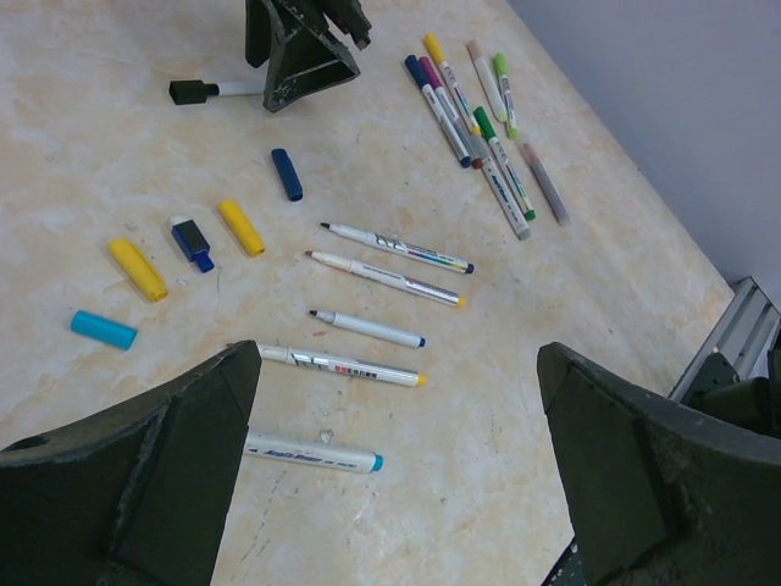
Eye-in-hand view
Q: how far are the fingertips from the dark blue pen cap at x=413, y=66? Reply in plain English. The distance separating the dark blue pen cap at x=413, y=66 from the fingertips is 432 mm.
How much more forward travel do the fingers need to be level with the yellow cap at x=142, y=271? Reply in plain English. The yellow cap at x=142, y=271 lies ahead of the gripper tips, along the gripper axis, by 104 mm.
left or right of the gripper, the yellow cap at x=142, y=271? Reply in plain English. The yellow cap at x=142, y=271 lies to the gripper's left.
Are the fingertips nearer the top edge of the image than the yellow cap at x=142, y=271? No.
